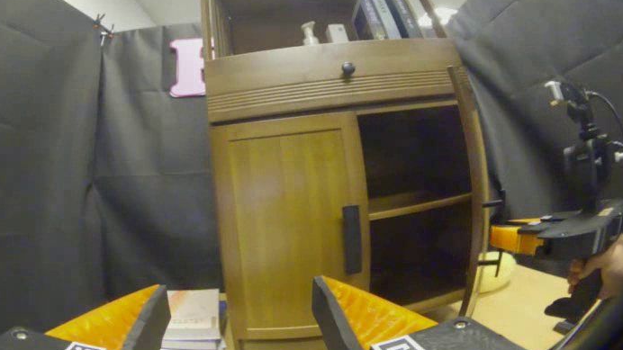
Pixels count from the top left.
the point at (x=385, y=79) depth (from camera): 17 in
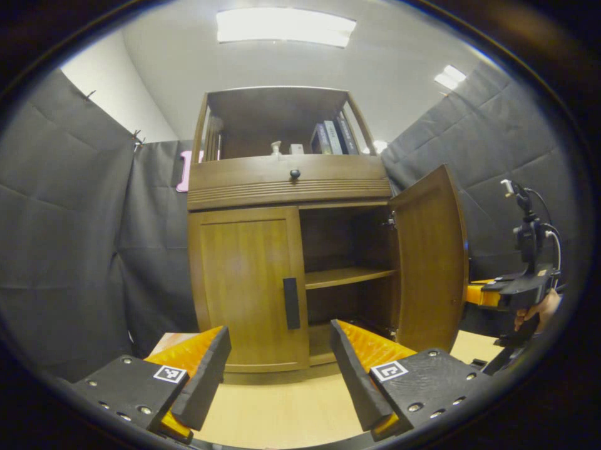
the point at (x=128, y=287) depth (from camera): 24 in
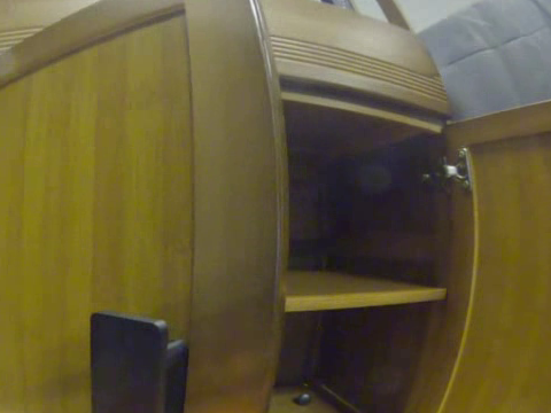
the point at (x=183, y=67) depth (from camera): 6 in
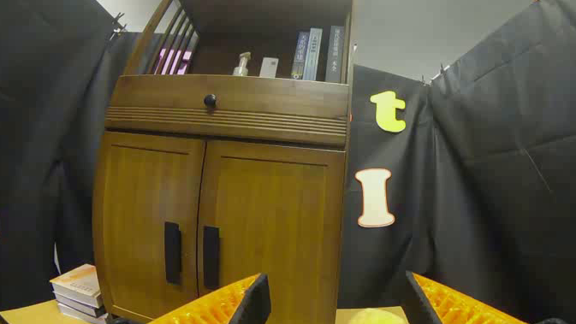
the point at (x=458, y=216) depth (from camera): 38 in
